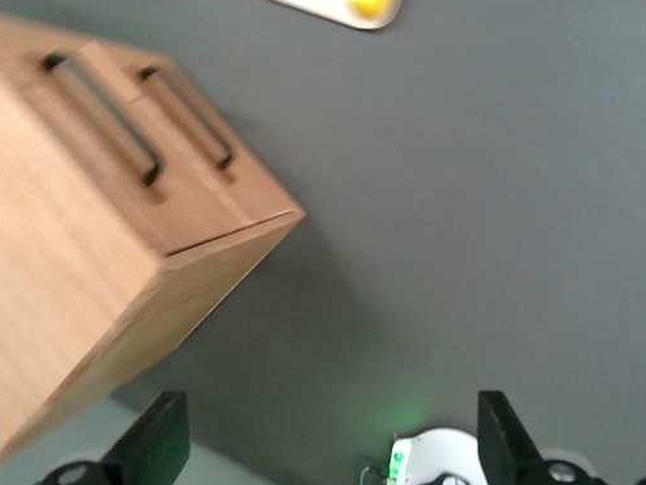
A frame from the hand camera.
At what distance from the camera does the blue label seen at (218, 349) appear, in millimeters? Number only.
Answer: No blue label visible
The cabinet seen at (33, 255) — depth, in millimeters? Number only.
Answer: 508
